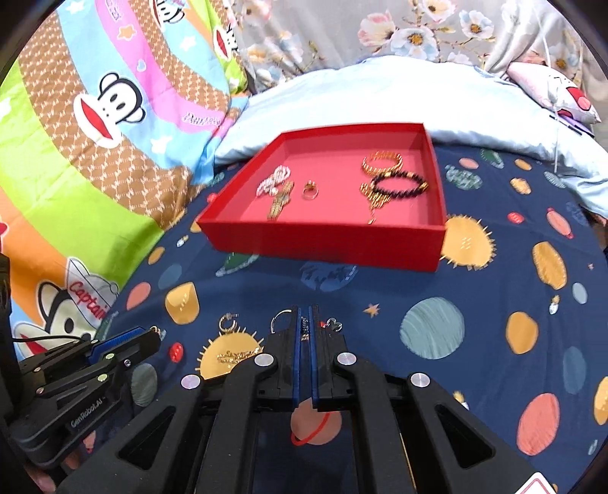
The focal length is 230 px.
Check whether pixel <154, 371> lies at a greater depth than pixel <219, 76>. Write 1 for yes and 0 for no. 0
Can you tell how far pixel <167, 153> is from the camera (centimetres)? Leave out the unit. 42.0
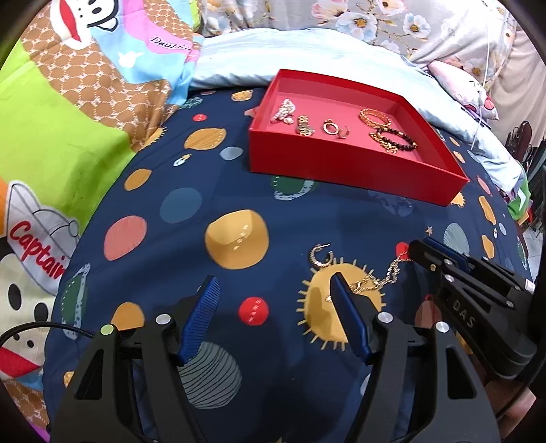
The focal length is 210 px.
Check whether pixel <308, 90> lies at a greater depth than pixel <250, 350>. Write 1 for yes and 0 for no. 1
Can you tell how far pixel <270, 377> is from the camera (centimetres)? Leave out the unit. 10.5
